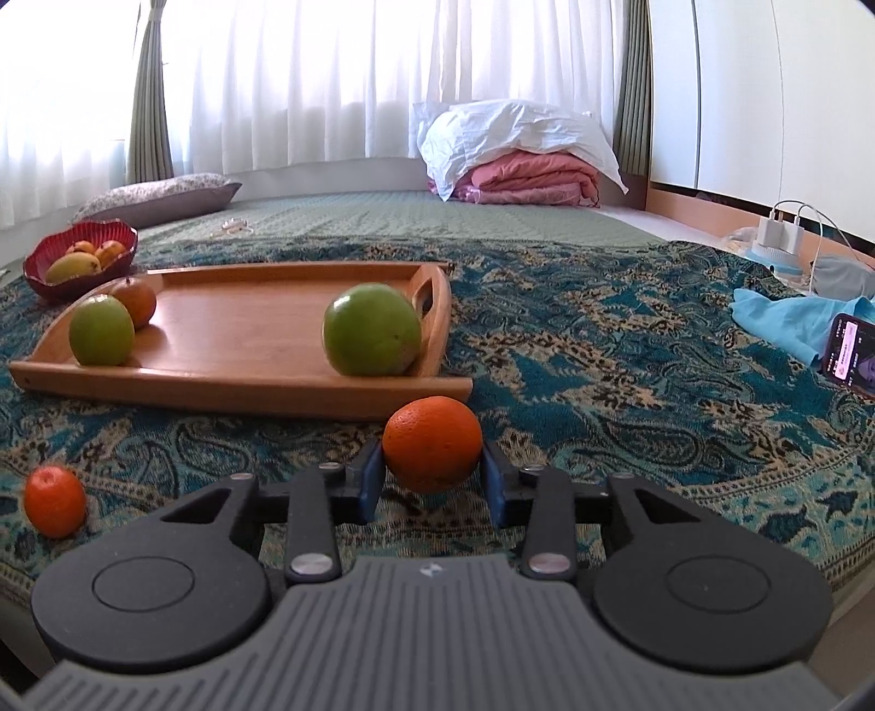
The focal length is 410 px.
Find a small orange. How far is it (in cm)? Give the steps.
Pixel: (432, 444)
Endpoints: (419, 399), (446, 489)
Apparent size = √((446 - 419)² + (489 - 399)²) = 94 px
Real size ≈ 3.0 cm
Distance from the camera = focal length · real size / apparent size = 410 · 3.0 / 94 = 13.1 cm
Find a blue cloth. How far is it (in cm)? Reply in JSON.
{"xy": [782, 323], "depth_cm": 29.9}
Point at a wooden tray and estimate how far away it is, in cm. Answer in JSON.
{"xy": [230, 383], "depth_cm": 20.3}
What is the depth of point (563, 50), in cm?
137.5
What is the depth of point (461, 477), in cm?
12.4
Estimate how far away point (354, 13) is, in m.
1.268
